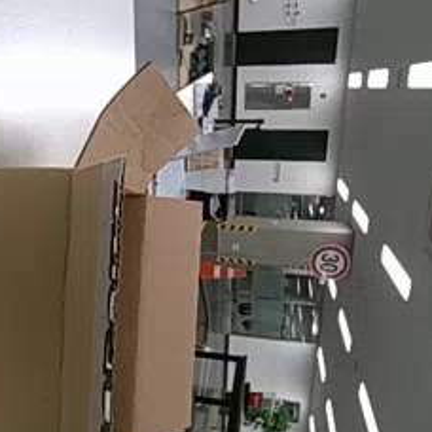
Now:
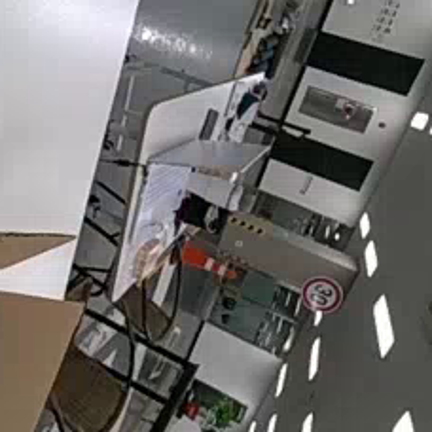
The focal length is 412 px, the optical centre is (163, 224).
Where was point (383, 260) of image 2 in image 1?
[372, 213]
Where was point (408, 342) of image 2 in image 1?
[424, 276]
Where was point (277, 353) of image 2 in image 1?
[308, 339]
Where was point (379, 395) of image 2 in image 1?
[418, 335]
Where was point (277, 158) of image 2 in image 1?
[241, 157]
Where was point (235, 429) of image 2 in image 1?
[296, 428]
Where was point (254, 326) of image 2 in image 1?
[277, 323]
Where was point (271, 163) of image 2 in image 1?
[238, 164]
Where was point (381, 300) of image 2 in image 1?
[385, 249]
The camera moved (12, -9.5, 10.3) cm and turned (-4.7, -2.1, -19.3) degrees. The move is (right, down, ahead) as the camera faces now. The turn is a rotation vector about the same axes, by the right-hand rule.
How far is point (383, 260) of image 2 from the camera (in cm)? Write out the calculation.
Match in image 1: (372, 213)
Lens distortion: small
Without the rotation = (372, 213) rotated by (4.7, 2.1, 19.3) degrees = (388, 253)
Disparity in y = 253 - 260 = -7 px, too small to triangulate
Estimated depth ≈ 636.4 cm
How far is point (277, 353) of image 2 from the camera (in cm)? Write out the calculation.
Match in image 1: (308, 339)
Lens distortion: small
Without the rotation = (308, 339) rotated by (4.7, 2.1, 19.3) degrees = (281, 348)
Disparity in y = 348 - 353 = -5 px, too small to triangulate
Estimated depth ≈ 1038.4 cm
